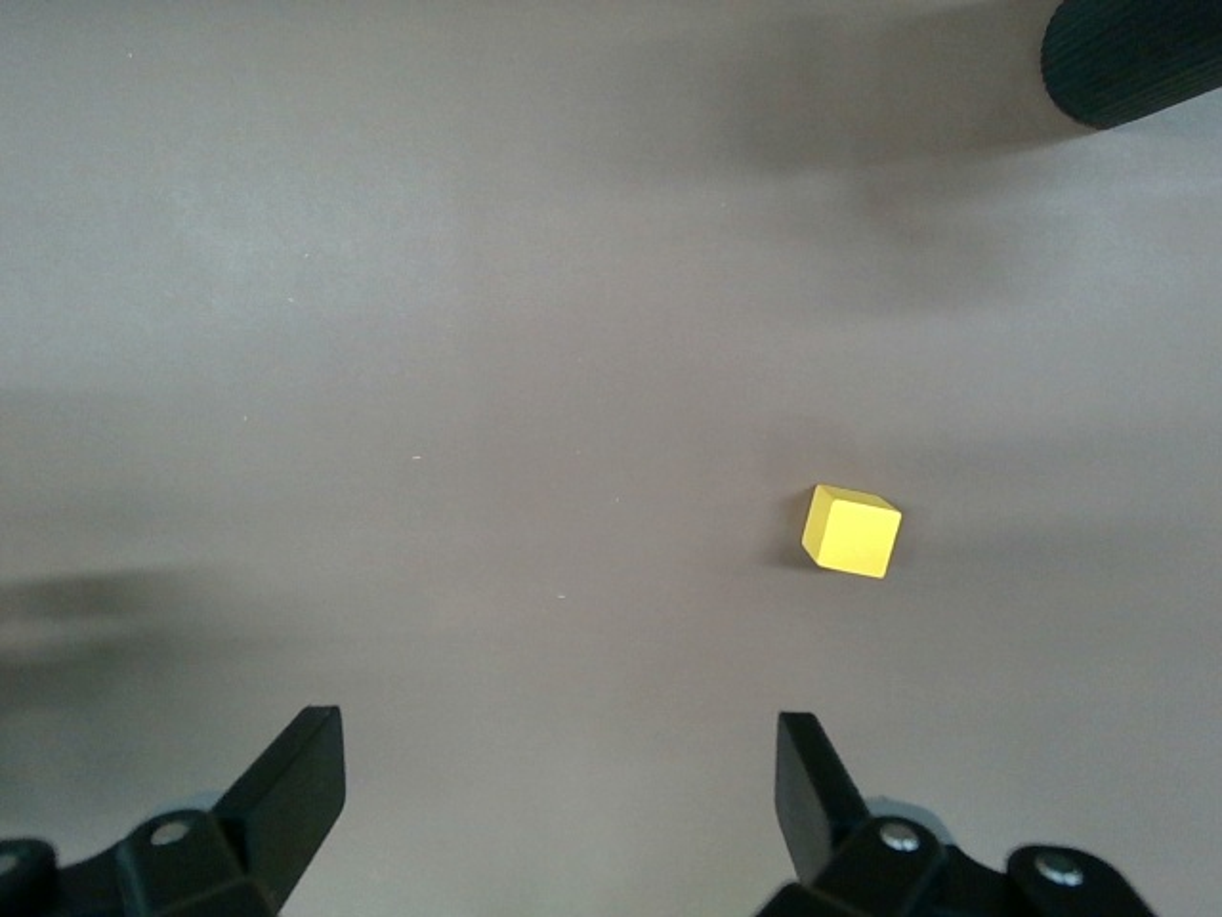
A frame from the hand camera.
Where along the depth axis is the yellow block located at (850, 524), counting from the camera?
51.1 centimeters.
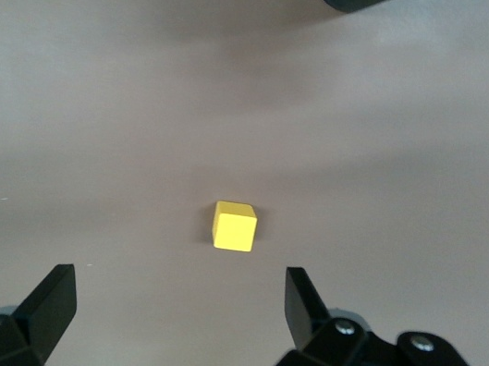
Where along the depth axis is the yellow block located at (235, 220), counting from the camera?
46.9 centimeters.
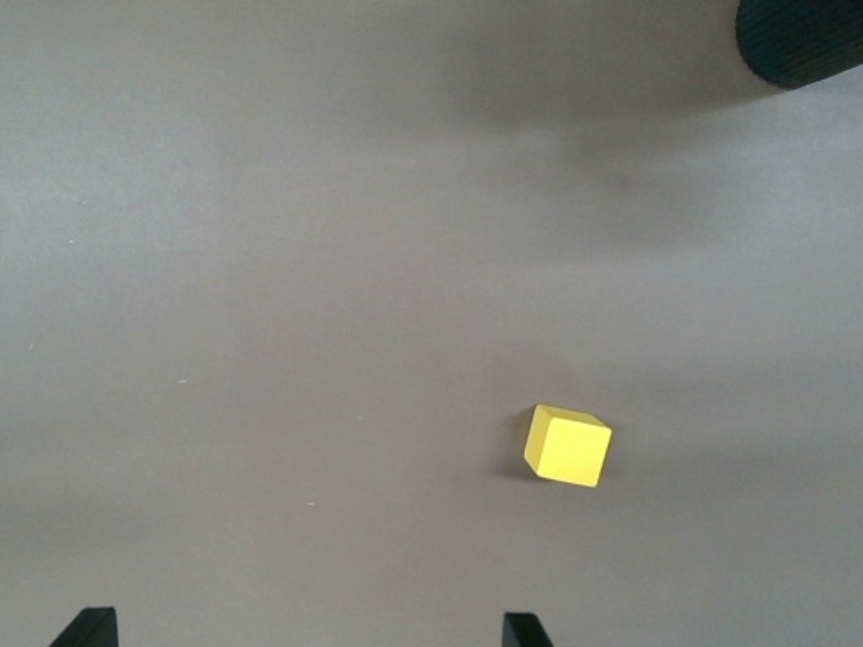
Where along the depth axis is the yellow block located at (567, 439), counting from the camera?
51.0 centimeters.
